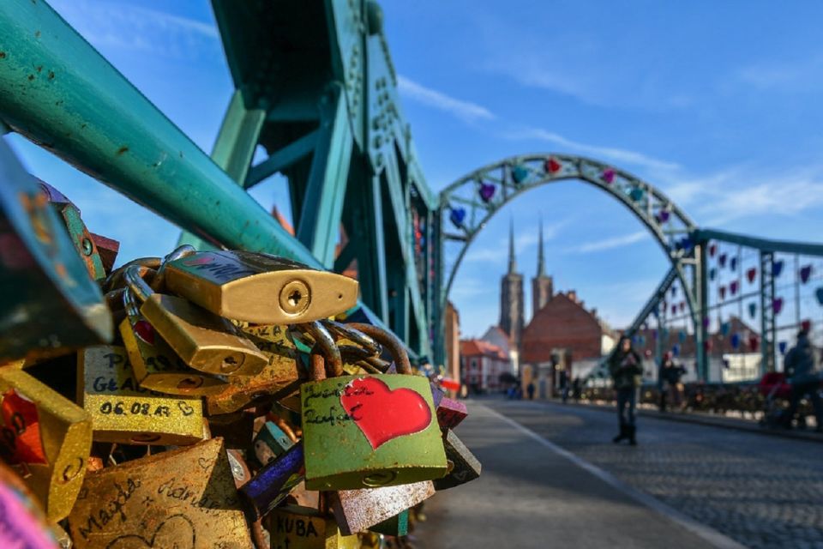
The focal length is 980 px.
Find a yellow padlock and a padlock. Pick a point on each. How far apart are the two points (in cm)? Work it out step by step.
Yellow padlock: pixel (195, 333), depth ≈ 30.5 cm
Padlock: pixel (260, 287), depth ≈ 30.4 cm
Offset in the image plane ≈ 2.5 cm
Depth offset = 30.5 - 30.4 = 0.1 cm
Total distance = √(offset in the image plane² + depth offset²) = √(2.5² + 0.1²) = 2.5 cm
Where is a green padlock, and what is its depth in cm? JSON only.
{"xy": [369, 422], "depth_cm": 33.7}
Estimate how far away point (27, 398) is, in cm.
28.8
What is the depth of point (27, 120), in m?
0.371
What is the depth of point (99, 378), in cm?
32.9
